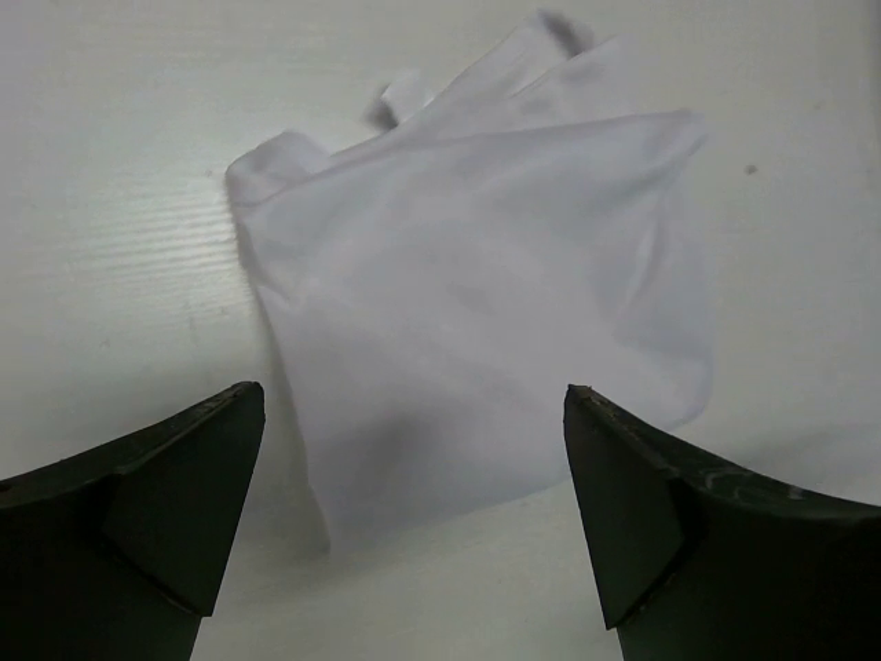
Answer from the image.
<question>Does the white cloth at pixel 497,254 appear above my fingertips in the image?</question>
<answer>yes</answer>
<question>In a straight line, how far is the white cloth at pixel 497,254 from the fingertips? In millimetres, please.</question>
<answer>157</answer>
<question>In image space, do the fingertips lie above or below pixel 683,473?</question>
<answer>above</answer>
